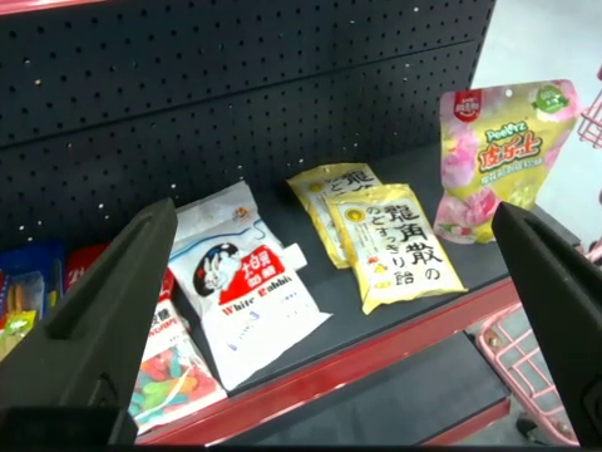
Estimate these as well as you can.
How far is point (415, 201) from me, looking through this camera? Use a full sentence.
Relative to the camera, point (415, 201) sits at a depth of 58.8 centimeters.
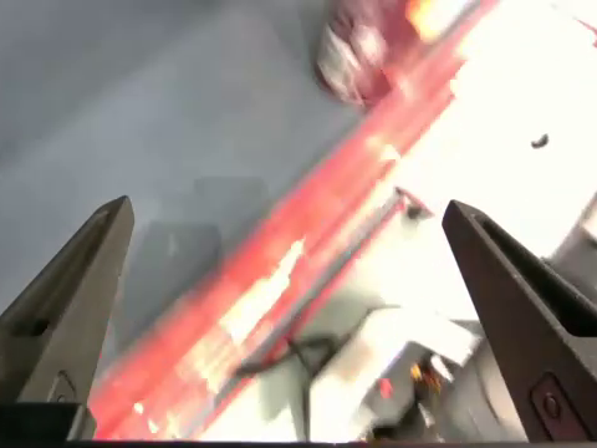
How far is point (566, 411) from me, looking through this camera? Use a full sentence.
Relative to the camera, point (566, 411) sits at a depth of 8.6 centimeters.
